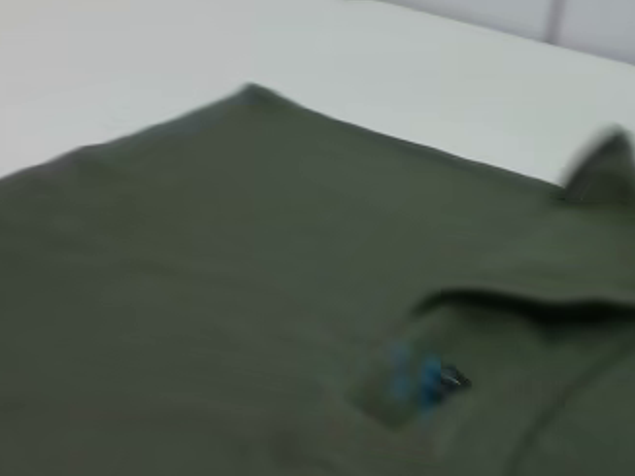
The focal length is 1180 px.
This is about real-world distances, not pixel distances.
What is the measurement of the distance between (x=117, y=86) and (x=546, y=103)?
11.33 inches

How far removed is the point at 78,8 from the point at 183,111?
22.7cm

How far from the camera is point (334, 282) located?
0.510 metres

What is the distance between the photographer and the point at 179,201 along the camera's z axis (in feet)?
1.860

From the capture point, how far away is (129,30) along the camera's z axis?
83.9 cm

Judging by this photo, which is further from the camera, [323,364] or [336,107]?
[336,107]

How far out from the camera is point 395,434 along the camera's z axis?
0.402 meters

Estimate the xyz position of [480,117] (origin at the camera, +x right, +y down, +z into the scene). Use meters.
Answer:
(0.104, -0.077, 0.754)

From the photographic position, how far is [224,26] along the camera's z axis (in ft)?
2.885

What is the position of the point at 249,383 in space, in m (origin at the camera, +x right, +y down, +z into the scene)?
(-0.024, 0.052, 0.429)

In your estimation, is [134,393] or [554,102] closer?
[134,393]

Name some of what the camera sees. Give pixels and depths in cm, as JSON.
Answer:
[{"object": "shirt", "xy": [181, 342], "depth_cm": 44.8}]

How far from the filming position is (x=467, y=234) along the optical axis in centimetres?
56.8

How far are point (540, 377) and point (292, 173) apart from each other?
0.211 meters

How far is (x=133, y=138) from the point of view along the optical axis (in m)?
0.636

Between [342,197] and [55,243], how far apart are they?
0.151 m

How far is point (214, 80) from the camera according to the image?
760 millimetres
